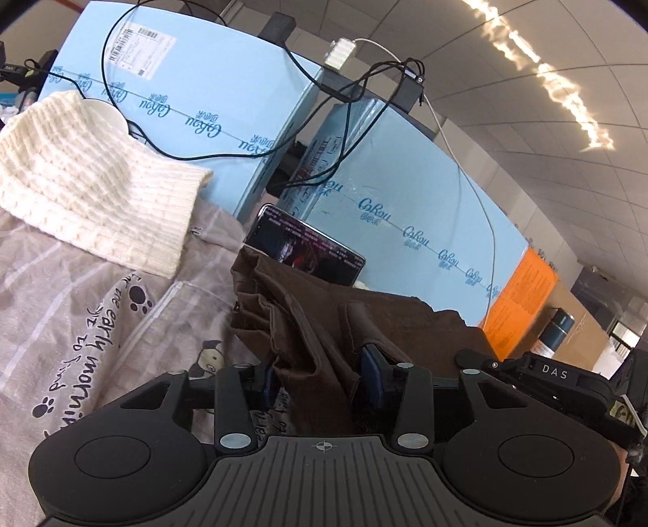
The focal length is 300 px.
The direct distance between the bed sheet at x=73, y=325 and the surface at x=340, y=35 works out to 403 cm.
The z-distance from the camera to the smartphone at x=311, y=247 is 39 cm.
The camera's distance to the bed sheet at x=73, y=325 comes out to 12 cm.
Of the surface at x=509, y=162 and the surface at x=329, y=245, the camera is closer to the surface at x=329, y=245.
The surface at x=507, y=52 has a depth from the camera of 155 cm.
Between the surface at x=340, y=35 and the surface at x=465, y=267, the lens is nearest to the surface at x=465, y=267.
